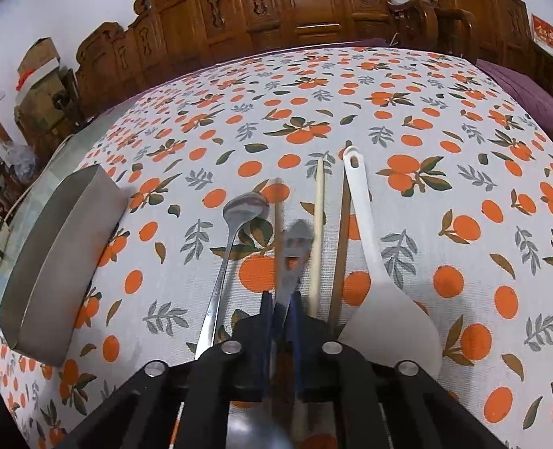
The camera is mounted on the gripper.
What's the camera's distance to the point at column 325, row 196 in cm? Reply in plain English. 17.2 centimetres or so.
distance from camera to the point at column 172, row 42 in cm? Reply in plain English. Somewhere near 99.3 centimetres.
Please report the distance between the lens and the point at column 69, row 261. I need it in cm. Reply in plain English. About 15.9 centimetres from the camera.
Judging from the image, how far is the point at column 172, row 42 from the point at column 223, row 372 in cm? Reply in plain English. Estimated: 151.3 centimetres.
